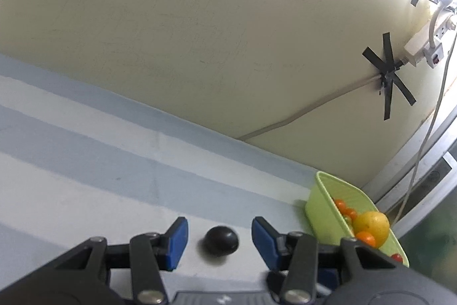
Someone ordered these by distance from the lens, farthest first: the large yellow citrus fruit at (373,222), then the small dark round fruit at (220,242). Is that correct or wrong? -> Correct
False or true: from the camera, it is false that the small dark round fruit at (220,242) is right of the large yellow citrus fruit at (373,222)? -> True
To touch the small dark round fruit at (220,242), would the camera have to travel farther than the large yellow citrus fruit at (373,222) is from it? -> No
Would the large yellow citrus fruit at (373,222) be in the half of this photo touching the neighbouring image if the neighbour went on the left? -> No
